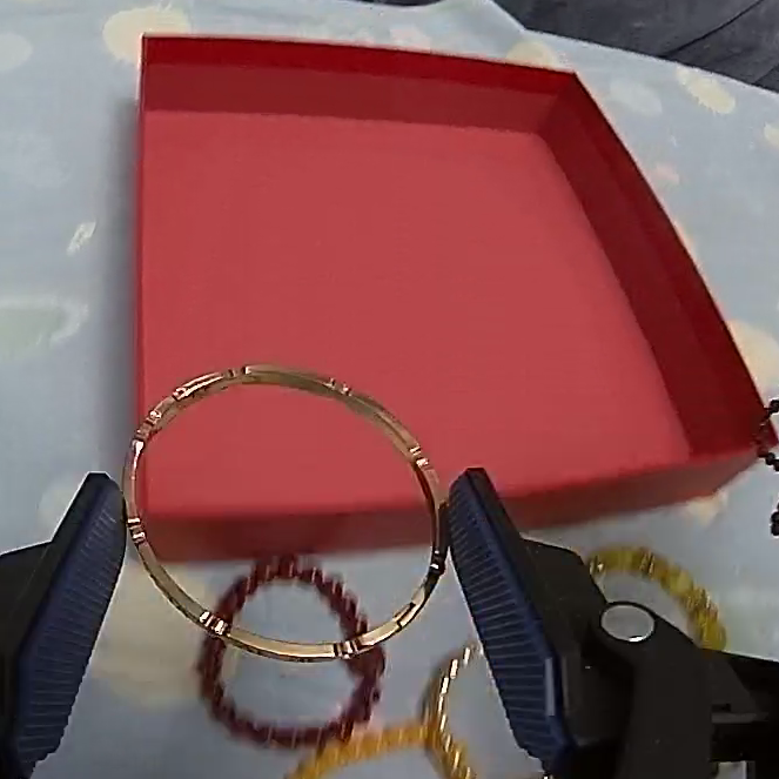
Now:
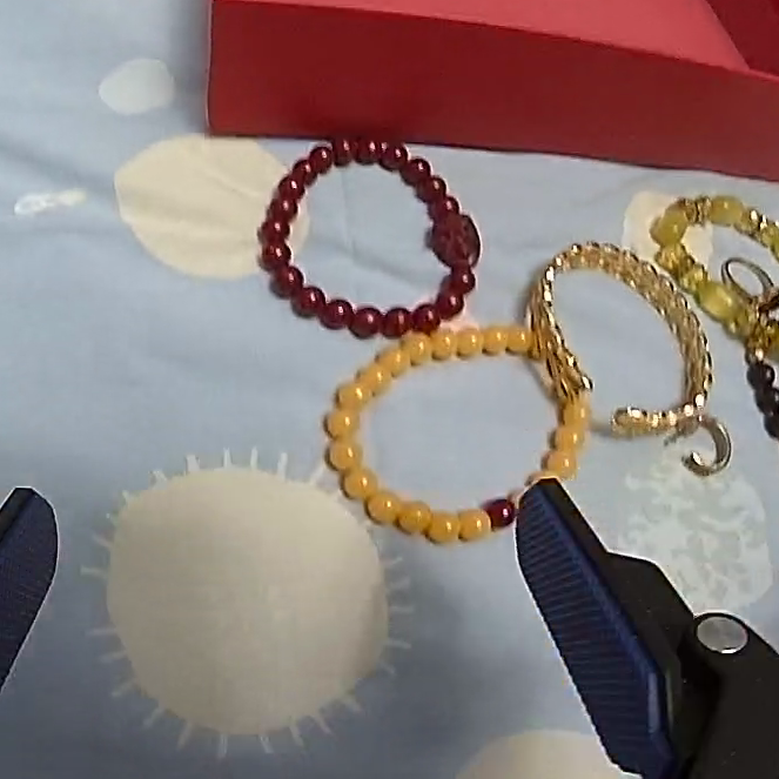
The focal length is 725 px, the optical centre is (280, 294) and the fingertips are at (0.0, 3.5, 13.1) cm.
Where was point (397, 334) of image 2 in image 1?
[316, 744]
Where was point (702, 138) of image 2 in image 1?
[603, 501]
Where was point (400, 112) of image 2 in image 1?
[315, 542]
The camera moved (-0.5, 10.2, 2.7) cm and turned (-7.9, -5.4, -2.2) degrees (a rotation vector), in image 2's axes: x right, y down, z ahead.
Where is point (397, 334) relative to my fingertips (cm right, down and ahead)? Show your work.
In image 1: (316, 744)
Lens distortion: too large to triangulate
Depth by eye ≈ 18.0 cm
Right of the camera = (x - centre x) × depth / focal length = (397 - 280) × 18.0 / 725 = 2.9 cm
Down from the camera = (y - centre y) × depth / focal length = (334 - 294) × 18.0 / 725 = 1.0 cm
From the fingertips = (right, down, depth) - fingertips = (2.9, 1.0, 18.0) - (0.0, 3.5, 13.1) = (2.9, -2.5, 4.9) cm
Is that point where the fingertips would close? no
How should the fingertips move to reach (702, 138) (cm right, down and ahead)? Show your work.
In image 1: (603, 501)
Lens distortion: too large to triangulate
Depth by eye ≈ 20.8 cm
Right of the camera ≈ 14.0 cm
Down from the camera ≈ -5.2 cm
From the fingertips = (right, down, depth) - fingertips = (14.0, -5.2, 20.8) - (0.0, 3.5, 13.1) = (14.0, -8.7, 7.7) cm
Is that point where the fingertips would close? no
